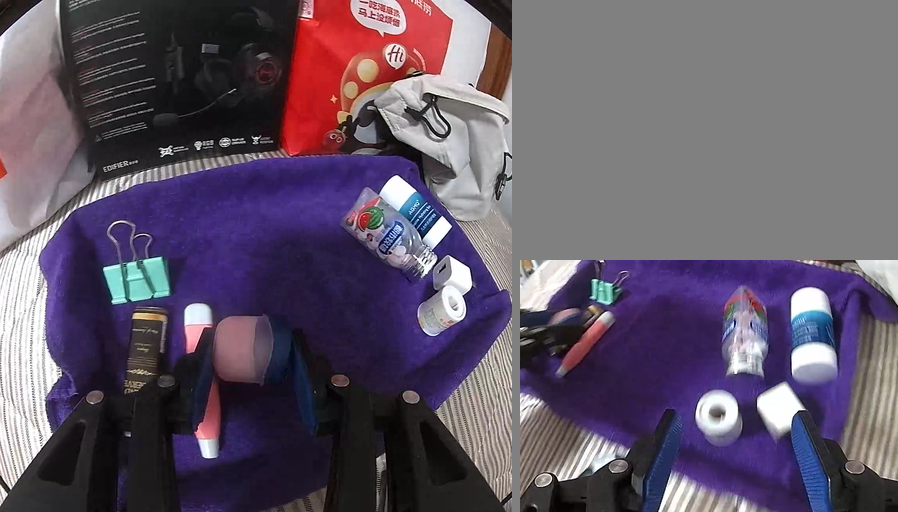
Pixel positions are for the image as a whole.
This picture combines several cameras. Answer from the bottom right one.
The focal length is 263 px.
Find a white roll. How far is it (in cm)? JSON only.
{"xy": [718, 419], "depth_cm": 17.2}
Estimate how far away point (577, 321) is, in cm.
21.3
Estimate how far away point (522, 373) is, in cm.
21.0
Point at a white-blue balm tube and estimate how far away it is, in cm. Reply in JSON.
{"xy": [812, 336], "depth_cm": 19.2}
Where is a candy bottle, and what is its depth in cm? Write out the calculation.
Pixel: (744, 331)
Endpoints: (722, 331), (768, 331)
Apparent size = 768 - 722 = 46 px
True size ≈ 3.7 cm
Distance from the camera = focal length * true size / apparent size = 263 * 3.7 / 46 = 21.2 cm
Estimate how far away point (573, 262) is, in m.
0.379
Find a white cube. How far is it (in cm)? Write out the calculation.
Pixel: (780, 404)
Endpoints: (763, 422), (797, 397)
Apparent size = sqrt((797 - 763)^2 + (422 - 397)^2) = 42 px
True size ≈ 2.9 cm
Distance from the camera = focal length * true size / apparent size = 263 * 2.9 / 42 = 18.2 cm
